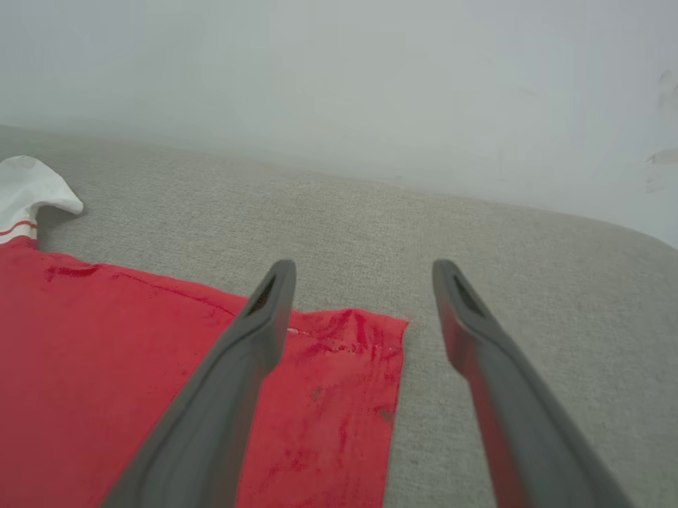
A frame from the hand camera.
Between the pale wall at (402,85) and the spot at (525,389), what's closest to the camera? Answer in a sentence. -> That would be the spot at (525,389).
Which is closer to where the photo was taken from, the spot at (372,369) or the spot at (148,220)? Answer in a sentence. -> Pretty sure it's the spot at (372,369).
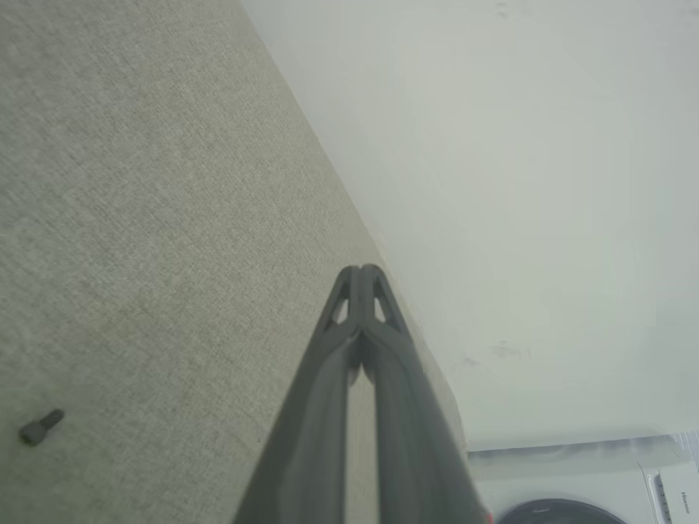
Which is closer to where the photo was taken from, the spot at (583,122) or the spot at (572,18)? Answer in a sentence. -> Pretty sure it's the spot at (572,18).
